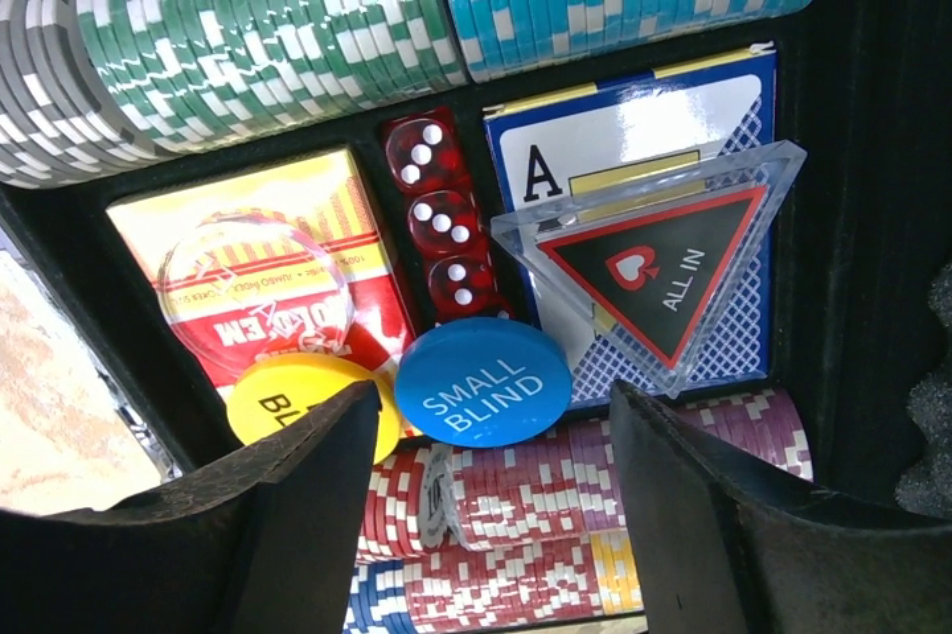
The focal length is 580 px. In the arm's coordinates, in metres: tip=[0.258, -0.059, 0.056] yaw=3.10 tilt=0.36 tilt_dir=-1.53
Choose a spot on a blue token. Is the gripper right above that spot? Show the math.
Blue token: pixel (484, 377)
Where the gripper would land: (491, 403)
Gap right in the image ≈ -0.001 m
Gap up in the image ≈ 0.009 m
Image right, in the arm's axes = (cos(yaw), sin(yaw)) = (cos(3.10), sin(3.10)) = (-0.999, 0.042)
Image up, in the arm's axes = (-sin(yaw), cos(yaw)) = (-0.042, -0.999)
Move = gap right * image right + gap up * image up = -0.001 * (-0.999, 0.042) + 0.009 * (-0.042, -0.999) = (0.001, -0.009) m
Goal = tip + move = (0.258, -0.059) + (0.001, -0.009) = (0.259, -0.068) m
Distance to move = sqrt(0.001^2 + (-0.009)^2) = 0.009 m
Lined up (within 0.02 m)? 0.009 < 0.02, so yes
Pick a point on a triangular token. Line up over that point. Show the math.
Triangular token: pixel (648, 263)
Where the gripper would land: (491, 403)
Gap right in the image ≈ 0.038 m
Gap up in the image ≈ 0.042 m
Image right, in the arm's axes = (cos(yaw), sin(yaw)) = (cos(3.10), sin(3.10)) = (-0.999, 0.042)
Image up, in the arm's axes = (-sin(yaw), cos(yaw)) = (-0.042, -0.999)
Move = gap right * image right + gap up * image up = 0.038 * (-0.999, 0.042) + 0.042 * (-0.042, -0.999) = (-0.040, -0.040) m
Goal = tip + move = (0.258, -0.059) + (-0.040, -0.040) = (0.218, -0.099) m
Distance to move = sqrt((-0.040)^2 + (-0.040)^2) = 0.057 m
Lined up before moving (within 0.02 m)? 0.057 >= 0.02, so no
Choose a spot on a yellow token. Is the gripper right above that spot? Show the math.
Yellow token: pixel (298, 379)
Where the gripper would land: (491, 403)
Gap right in the image ≈ -0.052 m
Gap up in the image ≈ 0.007 m
Image right, in the arm's axes = (cos(yaw), sin(yaw)) = (cos(3.10), sin(3.10)) = (-0.999, 0.042)
Image up, in the arm's axes = (-sin(yaw), cos(yaw)) = (-0.042, -0.999)
Move = gap right * image right + gap up * image up = -0.052 * (-0.999, 0.042) + 0.007 * (-0.042, -0.999) = (0.052, -0.009) m
Goal = tip + move = (0.258, -0.059) + (0.052, -0.009) = (0.310, -0.068) m
Distance to move = sqrt(0.052^2 + (-0.009)^2) = 0.053 m
Lined up (within 0.02 m)? 0.053 >= 0.02, so no
